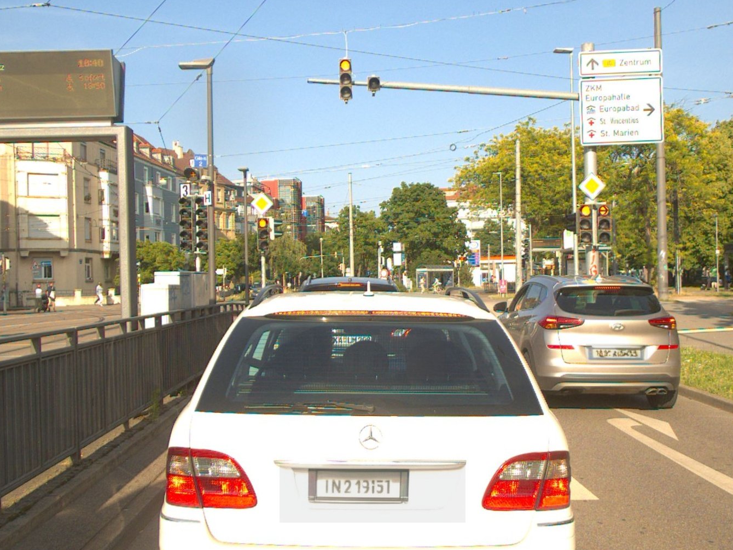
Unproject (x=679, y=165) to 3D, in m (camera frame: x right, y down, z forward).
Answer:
(17.08, -5.72, 48.21)

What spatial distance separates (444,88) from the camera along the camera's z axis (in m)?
19.3

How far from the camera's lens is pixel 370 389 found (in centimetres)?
336

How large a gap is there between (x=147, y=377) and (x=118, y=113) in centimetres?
243

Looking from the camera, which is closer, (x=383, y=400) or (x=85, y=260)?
(x=383, y=400)

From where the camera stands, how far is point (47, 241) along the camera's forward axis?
243 ft

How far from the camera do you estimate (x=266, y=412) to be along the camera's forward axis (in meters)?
3.31

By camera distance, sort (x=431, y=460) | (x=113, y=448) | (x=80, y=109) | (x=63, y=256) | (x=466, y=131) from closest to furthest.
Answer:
(x=431, y=460) < (x=113, y=448) < (x=80, y=109) < (x=466, y=131) < (x=63, y=256)

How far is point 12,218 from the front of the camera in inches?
2894

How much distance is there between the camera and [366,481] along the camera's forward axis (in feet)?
10.7

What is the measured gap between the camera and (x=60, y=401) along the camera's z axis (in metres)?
6.02

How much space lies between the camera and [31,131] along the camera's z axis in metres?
8.43

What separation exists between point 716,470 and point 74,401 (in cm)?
521

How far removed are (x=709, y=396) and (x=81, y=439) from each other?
853cm

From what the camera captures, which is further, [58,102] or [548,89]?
[548,89]

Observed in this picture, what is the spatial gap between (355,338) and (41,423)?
2918 millimetres

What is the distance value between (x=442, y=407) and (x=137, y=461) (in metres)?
4.34

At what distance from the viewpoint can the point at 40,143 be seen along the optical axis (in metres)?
8.59

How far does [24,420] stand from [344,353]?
277cm

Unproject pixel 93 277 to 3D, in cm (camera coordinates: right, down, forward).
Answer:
(-2450, 25, 7943)

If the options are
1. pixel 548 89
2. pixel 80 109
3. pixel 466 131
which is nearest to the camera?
pixel 80 109

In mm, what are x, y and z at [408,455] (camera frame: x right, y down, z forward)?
(158, 640, 3272)

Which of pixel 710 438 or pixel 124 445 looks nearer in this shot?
pixel 124 445
